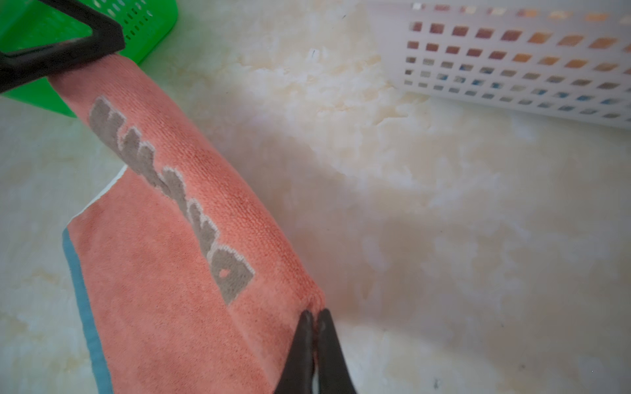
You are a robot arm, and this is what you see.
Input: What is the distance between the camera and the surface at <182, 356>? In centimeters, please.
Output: Looks like 17.6 centimeters.
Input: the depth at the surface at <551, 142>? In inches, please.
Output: About 6.0 inches from the camera.
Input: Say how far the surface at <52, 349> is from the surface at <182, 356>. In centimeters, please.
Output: Estimated: 15.8 centimeters.
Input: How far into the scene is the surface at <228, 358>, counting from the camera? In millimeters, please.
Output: Roughly 166 millimeters from the viewpoint.
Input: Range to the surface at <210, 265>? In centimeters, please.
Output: About 12.1 centimeters.
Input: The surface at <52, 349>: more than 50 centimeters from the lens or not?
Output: No.
